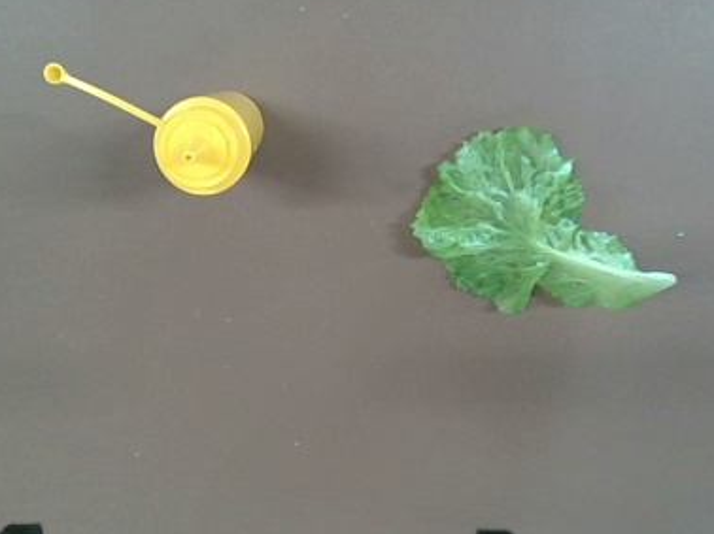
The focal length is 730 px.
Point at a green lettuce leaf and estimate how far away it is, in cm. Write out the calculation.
Position in the image: (501, 210)
Opposite edges: (455, 156), (586, 305)
Apparent size = √((586 − 455)² + (305 − 156)²) = 198 px
Actual size ≈ 13.9 cm
Depth = focal length × actual size / apparent size = 730 × 13.9 / 198 = 51.2 cm
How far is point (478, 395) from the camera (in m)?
0.545
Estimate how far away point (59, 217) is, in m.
0.506
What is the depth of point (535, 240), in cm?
49.0
